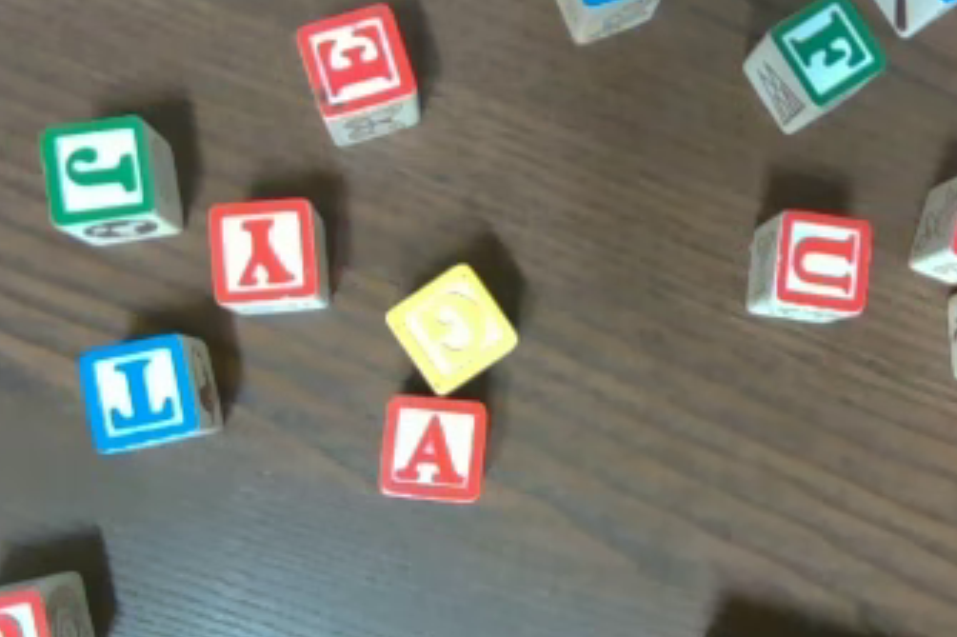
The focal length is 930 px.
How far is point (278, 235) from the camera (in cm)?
27.8
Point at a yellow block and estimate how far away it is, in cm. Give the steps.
Location: (449, 324)
Opposite edges: (423, 287), (479, 369)
Span in the image = √((479 - 423)² + (369 - 287)²) = 99 px
Actual span ≈ 3.0 cm
Distance from the camera = focal length × actual span / span in the image = 930 × 3.0 / 99 = 28.2 cm
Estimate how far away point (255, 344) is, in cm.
30.6
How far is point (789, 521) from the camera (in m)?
0.321
